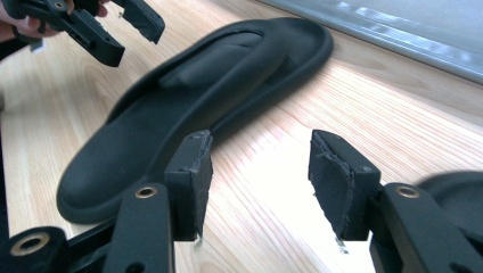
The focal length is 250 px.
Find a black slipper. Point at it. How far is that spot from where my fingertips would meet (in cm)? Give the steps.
Where the fingertips would meet: pixel (260, 150), depth ≈ 11.2 cm
Black slipper: pixel (248, 64), depth ≈ 18.2 cm
Forward = object depth - fingertip depth = 18.2 - 11.2 = 7.0 cm
Right of the fingertips ≈ -0.3 cm
Down from the fingertips ≈ -6.0 cm
Straight-line distance = √(forward² + right² + down²) = √(7.0² + (-0.3)² + (-6.0)²) = 9.2 cm
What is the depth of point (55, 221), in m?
0.211
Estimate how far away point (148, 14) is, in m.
0.216
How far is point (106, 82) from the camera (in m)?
0.311
